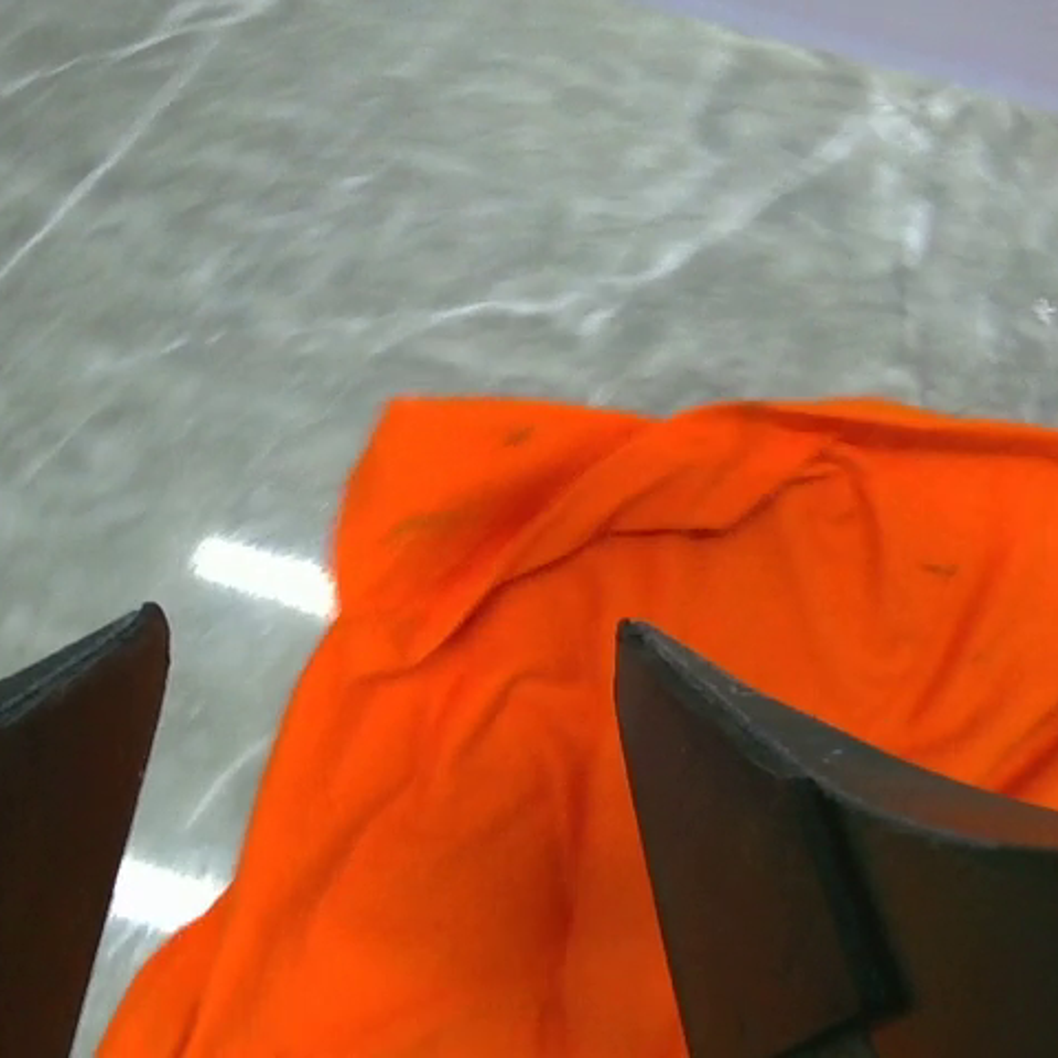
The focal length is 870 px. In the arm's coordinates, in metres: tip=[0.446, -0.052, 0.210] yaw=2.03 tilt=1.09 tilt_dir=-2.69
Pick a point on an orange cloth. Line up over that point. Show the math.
Orange cloth: at (913, 574)
Where the gripper would land: (403, 680)
Gap right in the picture ≈ 0.201 m
Gap up in the picture ≈ 0.043 m
Picture right, in the arm's axes = (cos(yaw), sin(yaw)) = (cos(2.03), sin(2.03)) = (-0.443, 0.896)
Picture up, in the arm's axes = (-sin(yaw), cos(yaw)) = (-0.896, -0.443)
Move = gap right * picture right + gap up * picture up = 0.201 * (-0.443, 0.896) + 0.043 * (-0.896, -0.443) = (-0.128, 0.161) m
Goal = tip + move = (0.446, -0.052) + (-0.128, 0.161) = (0.318, 0.109) m
Length of the move = sqrt((-0.128)^2 + 0.161^2) = 0.206 m
Lined up before moving (within 0.02 m)? 0.206 >= 0.02, so no
